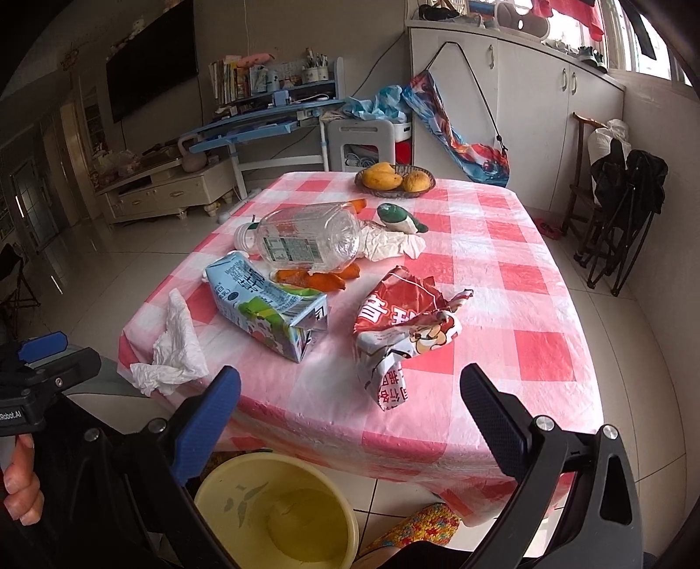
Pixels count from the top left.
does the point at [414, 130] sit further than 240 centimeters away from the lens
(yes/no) No
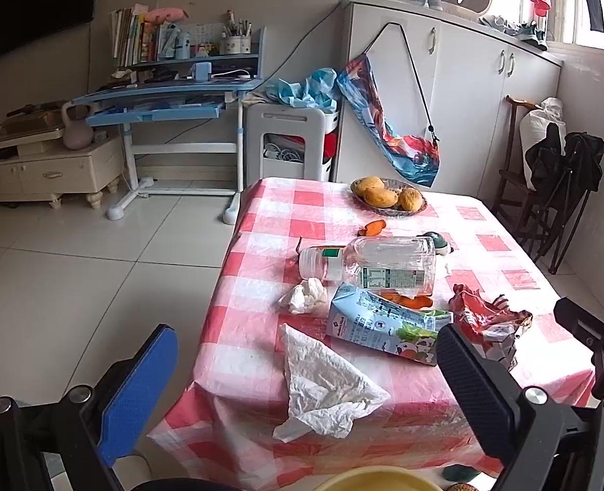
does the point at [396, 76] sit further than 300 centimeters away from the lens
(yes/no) No
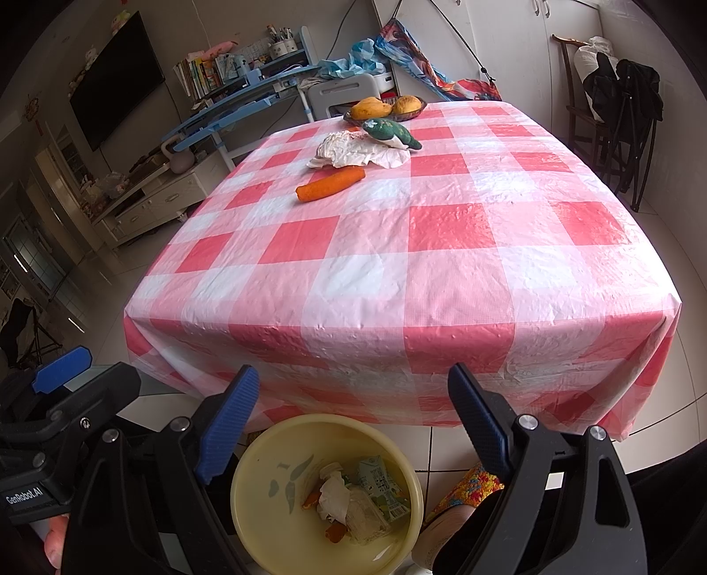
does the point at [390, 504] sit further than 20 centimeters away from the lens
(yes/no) Yes
